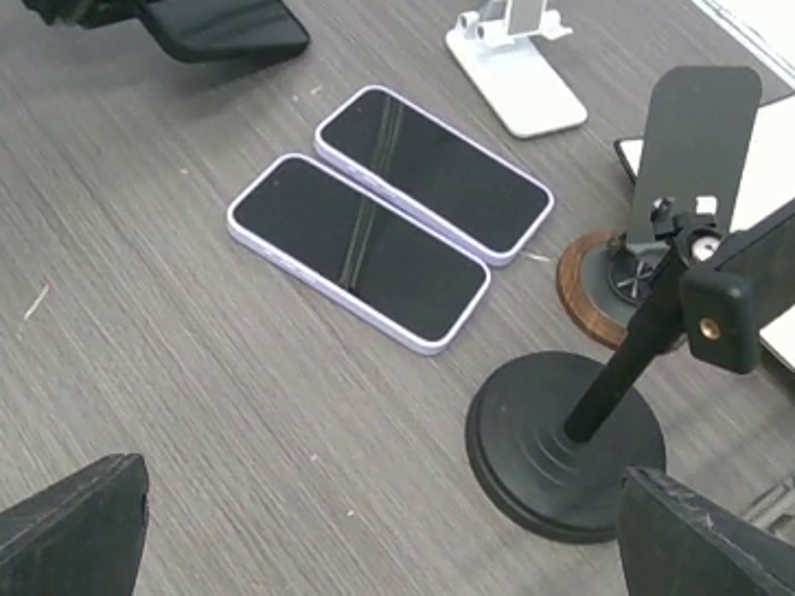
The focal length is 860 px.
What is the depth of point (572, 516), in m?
0.433
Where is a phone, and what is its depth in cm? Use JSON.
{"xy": [318, 226], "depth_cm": 50.2}
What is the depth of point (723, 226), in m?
0.487
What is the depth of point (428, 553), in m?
0.424
